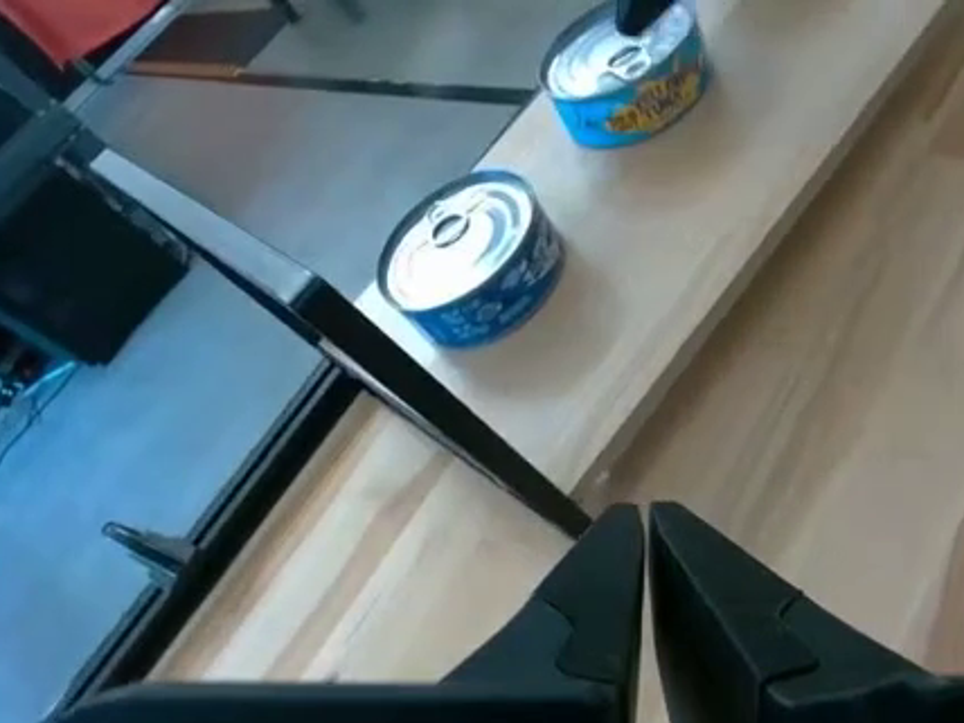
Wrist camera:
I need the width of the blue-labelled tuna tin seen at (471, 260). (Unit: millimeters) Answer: Approximately 77 millimeters.
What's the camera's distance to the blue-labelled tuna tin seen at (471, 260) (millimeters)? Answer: Roughly 328 millimeters.
